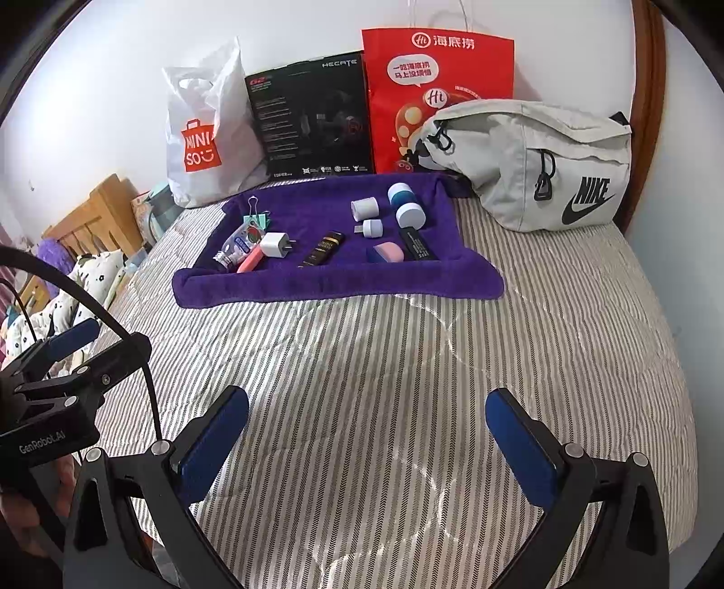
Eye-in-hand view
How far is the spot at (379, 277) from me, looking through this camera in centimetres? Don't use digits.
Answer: Twenty-eight centimetres.
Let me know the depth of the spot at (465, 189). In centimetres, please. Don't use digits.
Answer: Thirty-nine centimetres.
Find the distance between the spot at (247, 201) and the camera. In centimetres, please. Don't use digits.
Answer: Forty-one centimetres.
